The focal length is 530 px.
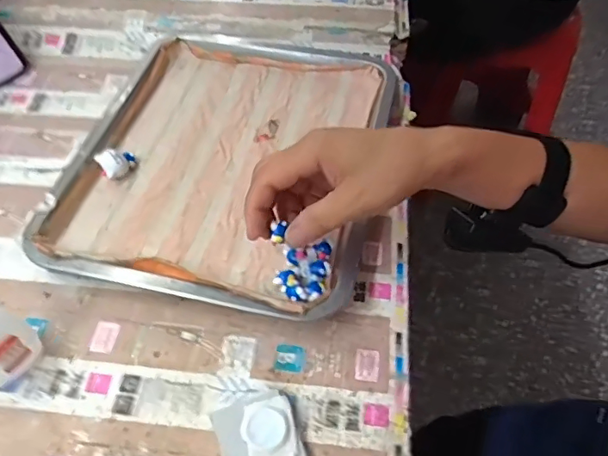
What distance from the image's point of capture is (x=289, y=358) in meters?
0.376

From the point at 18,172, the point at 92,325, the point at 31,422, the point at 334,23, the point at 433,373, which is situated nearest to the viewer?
the point at 31,422

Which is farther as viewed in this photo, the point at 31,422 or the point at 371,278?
the point at 371,278

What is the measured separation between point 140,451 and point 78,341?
9.7 cm

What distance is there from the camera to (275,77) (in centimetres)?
55.9

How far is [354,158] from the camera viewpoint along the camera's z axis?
0.342 m

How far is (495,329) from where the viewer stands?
1136 millimetres

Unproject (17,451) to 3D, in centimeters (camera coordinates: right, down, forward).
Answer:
(-18.3, 14.3, 33.7)

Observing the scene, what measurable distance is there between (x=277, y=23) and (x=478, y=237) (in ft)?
1.075

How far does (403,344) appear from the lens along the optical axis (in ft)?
1.259

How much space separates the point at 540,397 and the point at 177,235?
902mm

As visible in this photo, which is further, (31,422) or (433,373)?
(433,373)

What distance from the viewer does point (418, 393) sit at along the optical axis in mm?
1062

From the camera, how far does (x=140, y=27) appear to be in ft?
1.926

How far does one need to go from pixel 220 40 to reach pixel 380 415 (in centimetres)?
42.1

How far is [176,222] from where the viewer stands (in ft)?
1.471

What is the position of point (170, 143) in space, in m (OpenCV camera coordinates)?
(-0.128, -0.082, 0.507)

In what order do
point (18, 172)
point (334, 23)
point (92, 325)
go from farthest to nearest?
1. point (334, 23)
2. point (18, 172)
3. point (92, 325)

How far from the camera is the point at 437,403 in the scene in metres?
1.054

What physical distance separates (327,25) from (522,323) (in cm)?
83.9

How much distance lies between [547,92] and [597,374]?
26.86 inches

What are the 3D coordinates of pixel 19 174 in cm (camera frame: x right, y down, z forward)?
(-25.9, -4.9, 48.0)

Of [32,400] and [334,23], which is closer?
[32,400]
